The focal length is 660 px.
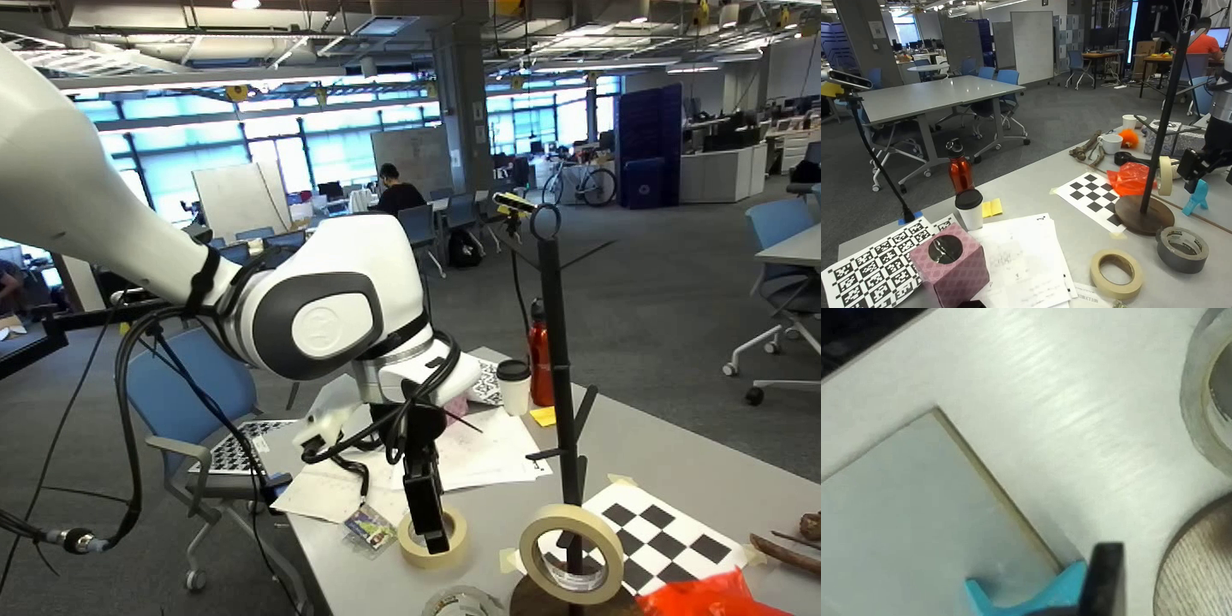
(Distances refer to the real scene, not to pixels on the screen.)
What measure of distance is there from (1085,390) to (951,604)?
18.3cm

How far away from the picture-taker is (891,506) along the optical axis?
0.45m

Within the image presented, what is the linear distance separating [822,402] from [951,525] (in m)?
0.11

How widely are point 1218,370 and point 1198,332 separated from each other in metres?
0.05

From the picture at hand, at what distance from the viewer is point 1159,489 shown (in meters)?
0.40

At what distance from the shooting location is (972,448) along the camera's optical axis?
0.43 m

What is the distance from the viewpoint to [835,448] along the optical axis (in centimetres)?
45.3

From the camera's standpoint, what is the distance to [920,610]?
481 millimetres

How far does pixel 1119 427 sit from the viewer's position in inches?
15.40

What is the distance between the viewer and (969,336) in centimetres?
39.7

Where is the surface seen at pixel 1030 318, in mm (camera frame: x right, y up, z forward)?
(3, 81, 383)

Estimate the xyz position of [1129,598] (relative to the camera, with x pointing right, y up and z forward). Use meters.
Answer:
(0.068, -0.091, 0.434)

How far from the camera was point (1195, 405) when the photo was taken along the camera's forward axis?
0.32 meters

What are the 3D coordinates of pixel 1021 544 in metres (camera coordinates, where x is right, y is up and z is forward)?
(-0.002, -0.053, 0.436)

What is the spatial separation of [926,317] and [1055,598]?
181 mm

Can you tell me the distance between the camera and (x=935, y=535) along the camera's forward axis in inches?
17.80

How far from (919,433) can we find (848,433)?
49 mm

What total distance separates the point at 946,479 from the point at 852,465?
60 millimetres
